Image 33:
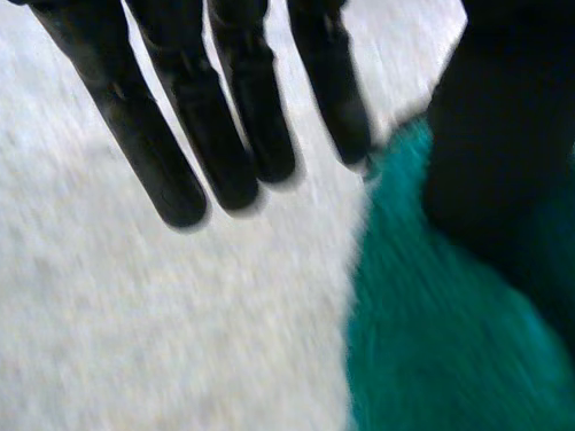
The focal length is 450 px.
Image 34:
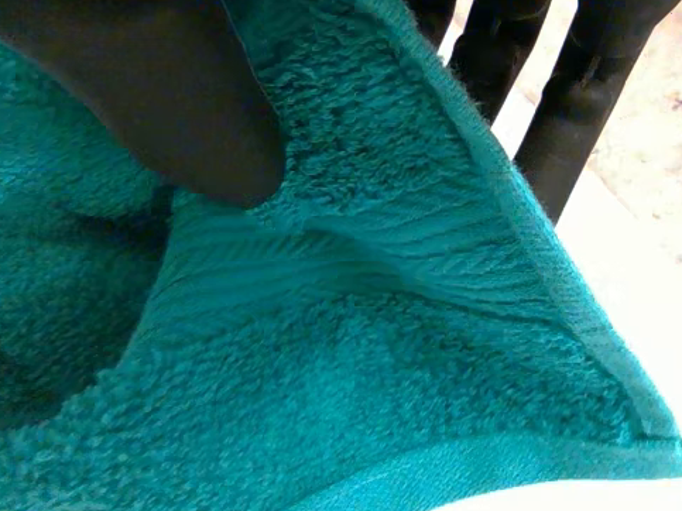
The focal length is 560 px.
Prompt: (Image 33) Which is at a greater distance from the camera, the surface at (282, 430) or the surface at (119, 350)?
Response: The surface at (282, 430) is further.

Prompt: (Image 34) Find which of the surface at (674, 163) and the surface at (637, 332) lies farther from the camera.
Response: The surface at (674, 163) is further away.

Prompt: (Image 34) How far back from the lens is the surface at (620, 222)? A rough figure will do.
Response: 556 mm from the camera.

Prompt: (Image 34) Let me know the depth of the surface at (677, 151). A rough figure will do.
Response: 552 mm or so.

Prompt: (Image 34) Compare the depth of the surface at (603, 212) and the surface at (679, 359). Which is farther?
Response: I think the surface at (603, 212).

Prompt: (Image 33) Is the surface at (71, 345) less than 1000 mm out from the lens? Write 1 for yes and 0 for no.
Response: 1

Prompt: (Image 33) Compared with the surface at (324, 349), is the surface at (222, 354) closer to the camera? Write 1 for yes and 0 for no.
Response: 1

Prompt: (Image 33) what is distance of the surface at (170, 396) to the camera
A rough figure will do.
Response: That's 644 mm.

